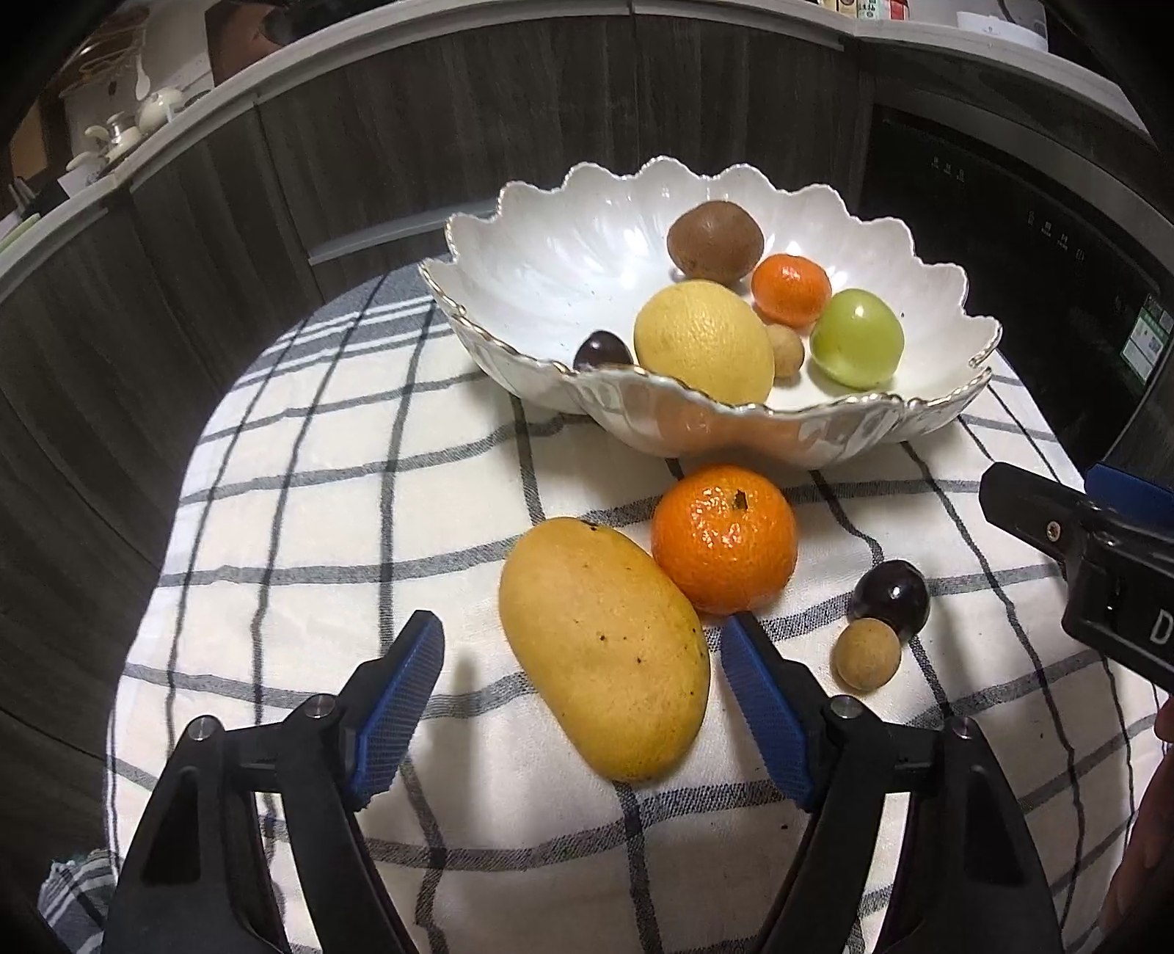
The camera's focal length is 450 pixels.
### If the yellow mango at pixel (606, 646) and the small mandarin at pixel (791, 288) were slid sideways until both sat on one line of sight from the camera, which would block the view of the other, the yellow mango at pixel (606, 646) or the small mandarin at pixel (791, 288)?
the yellow mango

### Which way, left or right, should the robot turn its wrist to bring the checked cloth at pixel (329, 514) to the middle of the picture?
left

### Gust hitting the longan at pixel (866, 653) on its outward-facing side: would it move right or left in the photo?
left

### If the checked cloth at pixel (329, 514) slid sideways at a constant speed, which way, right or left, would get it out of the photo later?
right

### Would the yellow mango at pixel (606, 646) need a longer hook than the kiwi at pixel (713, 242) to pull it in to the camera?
no

